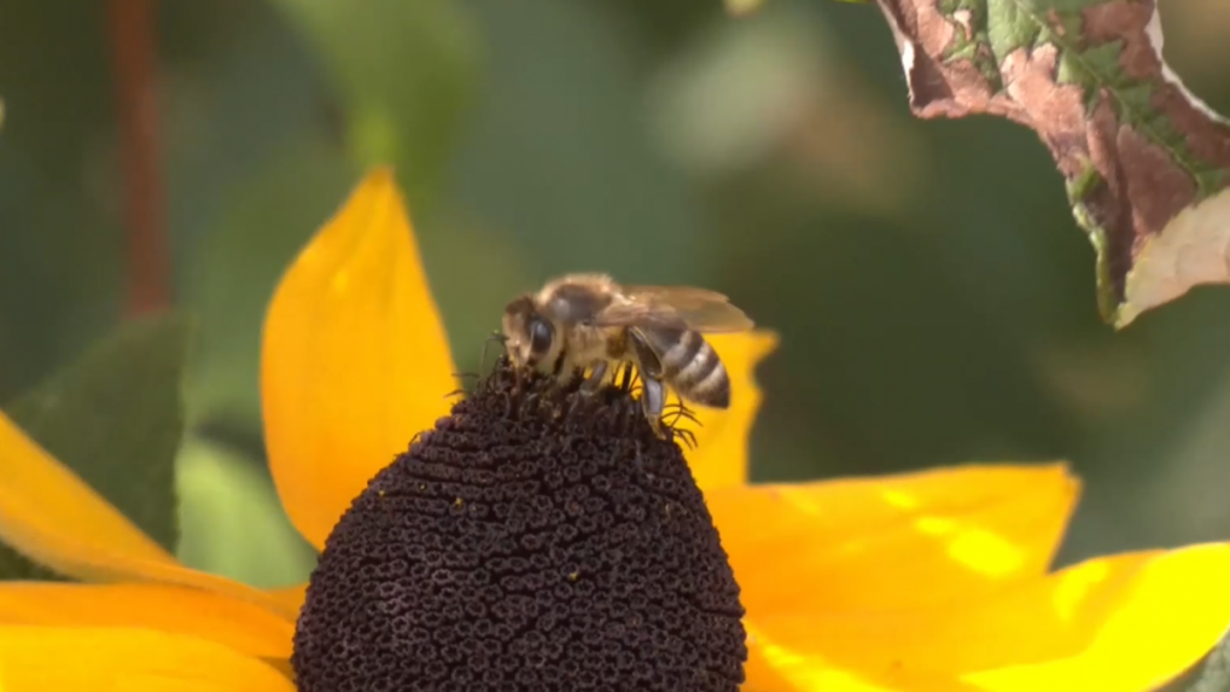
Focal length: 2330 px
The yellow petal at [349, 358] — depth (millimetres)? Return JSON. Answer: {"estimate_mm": 128}
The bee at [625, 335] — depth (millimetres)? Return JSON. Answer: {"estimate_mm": 125}
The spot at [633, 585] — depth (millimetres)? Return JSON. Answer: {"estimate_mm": 115}
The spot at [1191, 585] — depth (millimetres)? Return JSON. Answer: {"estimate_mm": 120}
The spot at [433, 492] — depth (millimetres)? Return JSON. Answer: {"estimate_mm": 116}
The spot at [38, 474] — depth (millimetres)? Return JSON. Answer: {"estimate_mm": 116}
